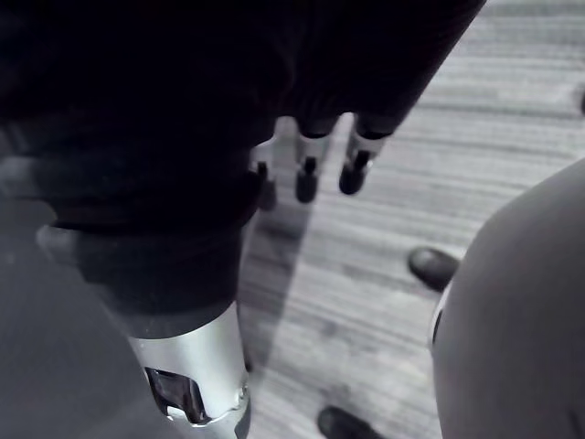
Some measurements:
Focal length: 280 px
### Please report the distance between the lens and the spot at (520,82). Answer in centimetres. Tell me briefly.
47.5 cm or so.

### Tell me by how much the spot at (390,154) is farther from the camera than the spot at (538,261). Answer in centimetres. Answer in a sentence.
It's 40.2 cm farther away.

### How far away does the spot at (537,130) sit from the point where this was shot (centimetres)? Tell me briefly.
Somewhere near 46.2 cm.

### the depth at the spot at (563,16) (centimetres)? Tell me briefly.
Maybe 45.6 cm.

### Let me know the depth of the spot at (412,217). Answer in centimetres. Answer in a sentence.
The camera is 52.3 cm from the spot at (412,217).

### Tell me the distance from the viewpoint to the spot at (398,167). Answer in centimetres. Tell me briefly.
Close to 53.9 cm.

